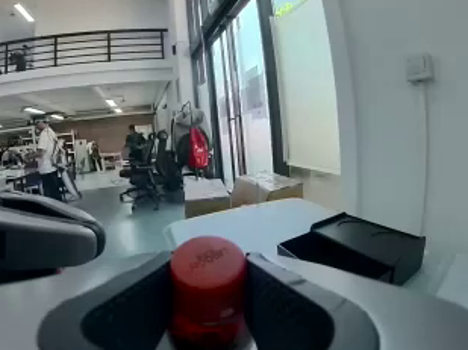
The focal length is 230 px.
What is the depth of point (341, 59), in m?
0.875
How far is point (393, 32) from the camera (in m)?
0.640
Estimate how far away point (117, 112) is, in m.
5.577
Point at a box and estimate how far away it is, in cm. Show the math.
Location: (205, 197)
Edges: (183, 198), (229, 194)
Span in the image = sqrt((229 - 183)^2 + (198 - 194)^2) = 46 px
Actual span ≈ 28.7 cm
Depth = focal length * actual span / span in the image = 230 * 28.7 / 46 = 143.5 cm
